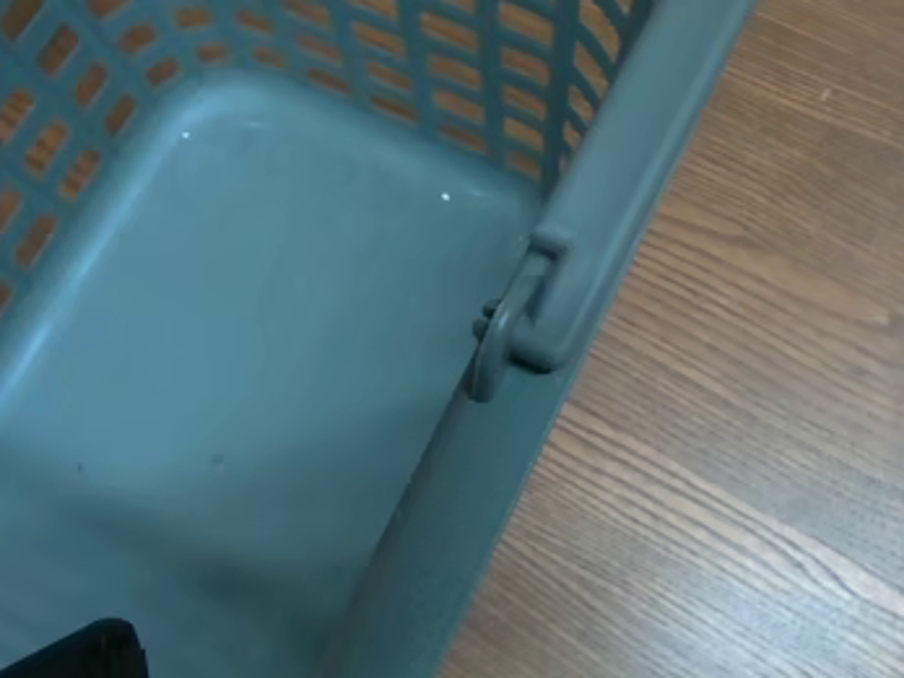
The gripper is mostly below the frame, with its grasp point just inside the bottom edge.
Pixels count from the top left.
<question>How much do the fingers need to go left or right to get in line with the basket at (209, 162)? (in mm) Return JSON. Count right as positive.</question>
<answer>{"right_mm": -186}</answer>
<question>How far ahead of your fingertips is the basket at (209, 162), counting only the way the gripper faces? (in mm) Return JSON.</question>
<answer>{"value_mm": 351}</answer>
